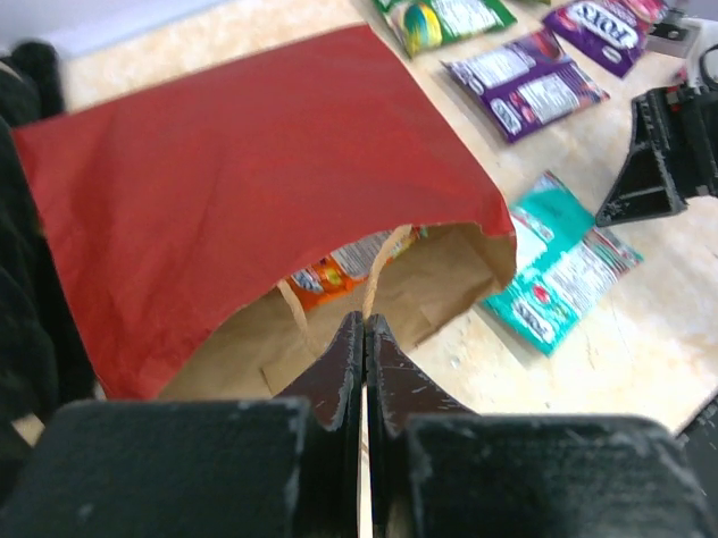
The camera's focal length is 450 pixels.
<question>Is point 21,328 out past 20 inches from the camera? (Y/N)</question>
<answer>N</answer>
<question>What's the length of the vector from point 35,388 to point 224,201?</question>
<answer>~7.6 inches</answer>
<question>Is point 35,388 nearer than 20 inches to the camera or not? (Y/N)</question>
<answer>Y</answer>
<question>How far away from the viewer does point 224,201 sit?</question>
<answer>That's 11.4 inches.</answer>
